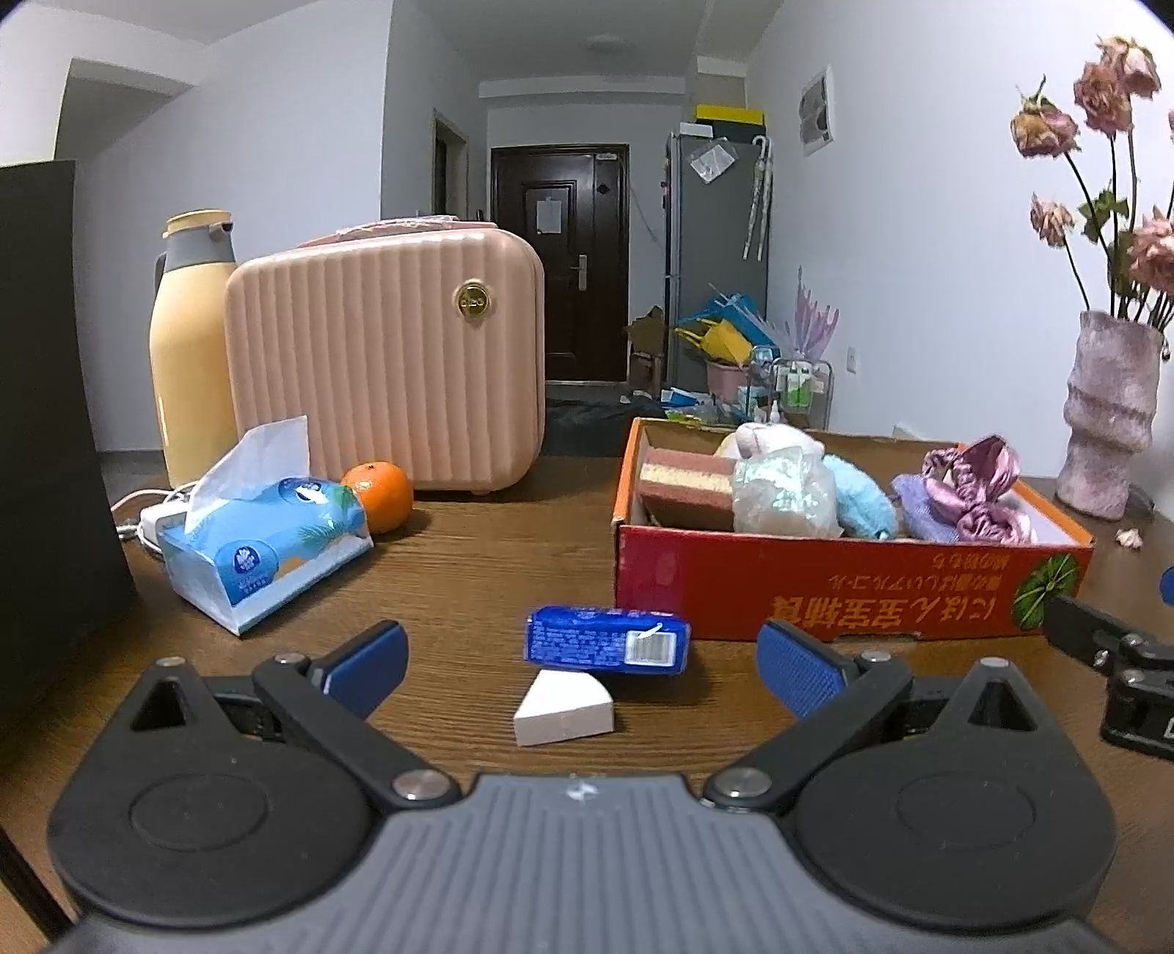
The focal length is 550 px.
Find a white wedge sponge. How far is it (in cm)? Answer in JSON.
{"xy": [563, 709], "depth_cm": 22.9}
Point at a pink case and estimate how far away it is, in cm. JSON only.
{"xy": [389, 360], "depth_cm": 44.0}
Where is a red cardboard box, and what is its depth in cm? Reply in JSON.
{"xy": [844, 584], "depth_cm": 27.6}
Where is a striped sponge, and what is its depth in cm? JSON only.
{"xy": [687, 470], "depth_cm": 34.0}
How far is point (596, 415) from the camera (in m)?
1.30
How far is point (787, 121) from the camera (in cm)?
213.2
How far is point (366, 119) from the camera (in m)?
2.12
